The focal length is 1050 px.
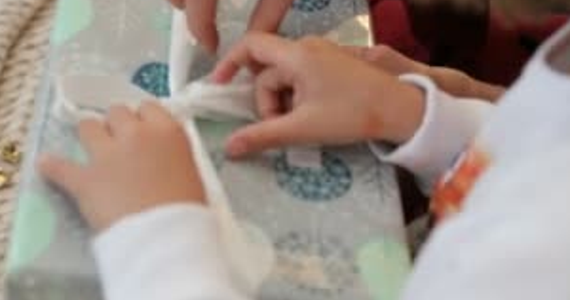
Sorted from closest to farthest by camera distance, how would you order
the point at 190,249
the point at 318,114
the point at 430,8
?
the point at 190,249 < the point at 318,114 < the point at 430,8

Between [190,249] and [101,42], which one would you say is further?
[101,42]

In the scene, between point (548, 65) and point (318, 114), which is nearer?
point (548, 65)

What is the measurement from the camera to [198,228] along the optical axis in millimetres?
424

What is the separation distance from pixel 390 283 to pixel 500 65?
29 cm

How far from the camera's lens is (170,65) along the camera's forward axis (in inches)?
21.3

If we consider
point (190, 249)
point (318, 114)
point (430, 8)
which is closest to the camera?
point (190, 249)

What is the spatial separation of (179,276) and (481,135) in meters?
0.14

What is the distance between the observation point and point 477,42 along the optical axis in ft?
2.27

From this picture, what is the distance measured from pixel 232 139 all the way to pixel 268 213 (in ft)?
0.13

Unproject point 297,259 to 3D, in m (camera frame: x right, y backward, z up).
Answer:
(0.01, -0.46, -0.05)

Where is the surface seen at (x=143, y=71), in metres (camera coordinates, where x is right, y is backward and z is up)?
(-0.07, -0.55, 0.04)

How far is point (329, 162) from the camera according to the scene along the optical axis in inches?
20.0

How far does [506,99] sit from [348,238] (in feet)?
0.33

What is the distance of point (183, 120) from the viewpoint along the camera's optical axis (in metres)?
0.50

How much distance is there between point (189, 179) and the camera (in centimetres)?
45

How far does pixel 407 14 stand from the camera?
0.69 metres

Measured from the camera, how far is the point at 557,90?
379 mm

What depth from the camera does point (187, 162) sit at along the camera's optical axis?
18.1 inches

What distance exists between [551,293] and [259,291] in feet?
0.51

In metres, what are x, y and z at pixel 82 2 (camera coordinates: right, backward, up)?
(-0.11, -0.58, 0.08)

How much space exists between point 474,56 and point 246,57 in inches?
8.8
